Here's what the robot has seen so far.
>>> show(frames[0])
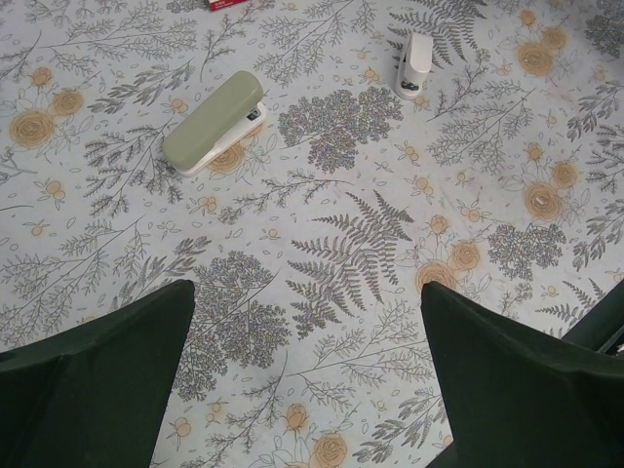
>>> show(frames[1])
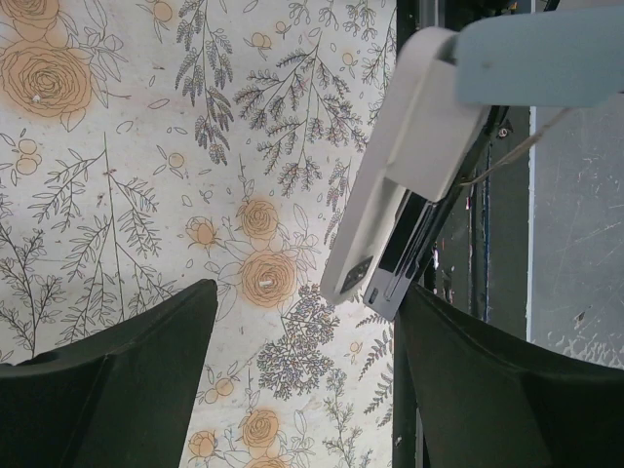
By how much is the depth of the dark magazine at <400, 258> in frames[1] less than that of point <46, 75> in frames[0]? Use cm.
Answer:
23.5 cm
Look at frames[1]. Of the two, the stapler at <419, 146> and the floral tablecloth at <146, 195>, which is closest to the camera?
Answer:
The stapler
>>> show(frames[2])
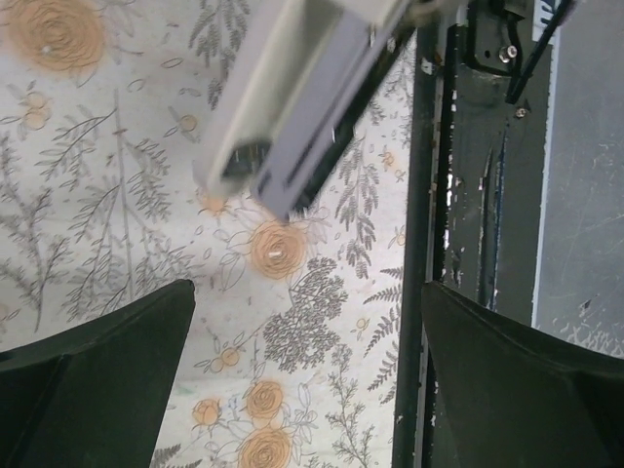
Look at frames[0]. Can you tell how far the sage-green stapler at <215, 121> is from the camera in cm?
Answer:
32.6 cm
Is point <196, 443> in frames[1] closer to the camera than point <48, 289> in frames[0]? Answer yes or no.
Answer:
Yes
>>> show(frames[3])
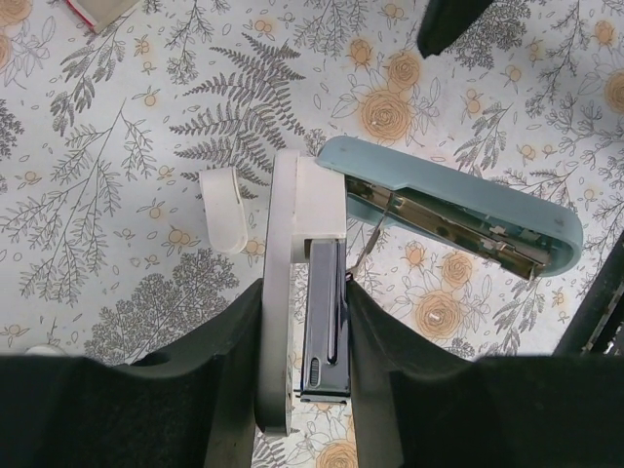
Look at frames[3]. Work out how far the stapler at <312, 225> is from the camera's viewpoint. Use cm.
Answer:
13.5 cm
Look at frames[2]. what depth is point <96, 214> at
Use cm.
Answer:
21.2 cm
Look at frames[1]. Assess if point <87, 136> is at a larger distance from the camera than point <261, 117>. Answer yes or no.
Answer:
No
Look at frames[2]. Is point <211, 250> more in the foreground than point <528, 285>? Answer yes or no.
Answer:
Yes
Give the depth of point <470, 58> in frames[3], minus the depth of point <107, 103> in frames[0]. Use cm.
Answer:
-4.9 cm
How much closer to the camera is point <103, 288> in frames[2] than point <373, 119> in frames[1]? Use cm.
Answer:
7.9 cm
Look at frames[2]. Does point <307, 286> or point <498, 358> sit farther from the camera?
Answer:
Point <307, 286>
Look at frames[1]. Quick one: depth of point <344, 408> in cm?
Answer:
29.6 cm
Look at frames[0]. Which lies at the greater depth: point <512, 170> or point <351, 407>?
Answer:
Point <512, 170>
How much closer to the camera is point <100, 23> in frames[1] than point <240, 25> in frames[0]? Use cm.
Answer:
19.0 cm
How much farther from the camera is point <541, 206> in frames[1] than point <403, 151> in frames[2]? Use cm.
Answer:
8.7 cm
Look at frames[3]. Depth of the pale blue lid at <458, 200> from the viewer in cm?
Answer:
13.7 cm
